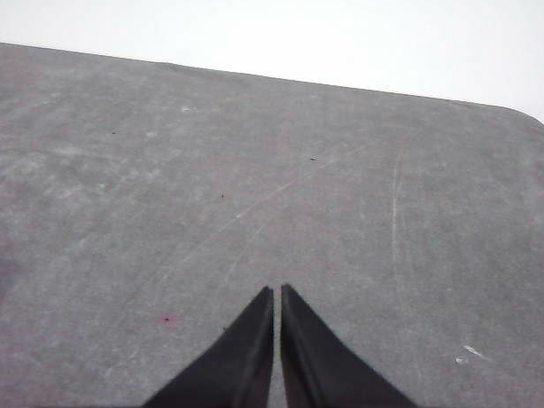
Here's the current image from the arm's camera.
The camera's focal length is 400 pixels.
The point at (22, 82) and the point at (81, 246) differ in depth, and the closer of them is the point at (81, 246).
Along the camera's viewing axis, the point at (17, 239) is 12 inches out.
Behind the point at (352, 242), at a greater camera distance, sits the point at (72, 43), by 14 inches.
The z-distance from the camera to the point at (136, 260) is 11 inches.
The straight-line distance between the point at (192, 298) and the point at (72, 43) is 24 inches.
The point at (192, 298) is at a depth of 11 inches.
